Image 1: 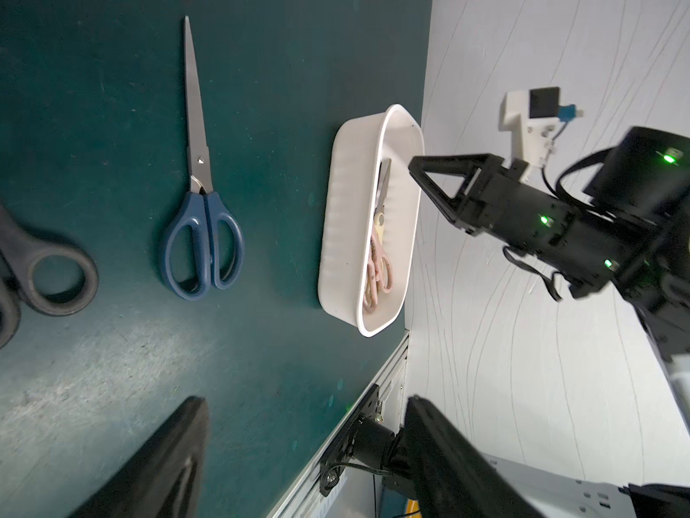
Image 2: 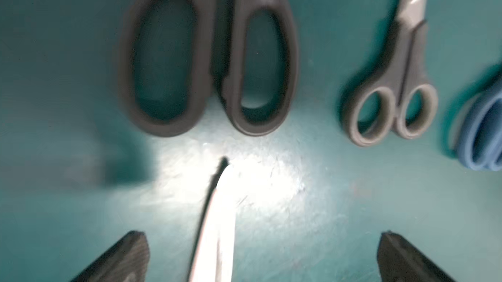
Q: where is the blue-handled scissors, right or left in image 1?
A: left
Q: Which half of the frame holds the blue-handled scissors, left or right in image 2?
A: right
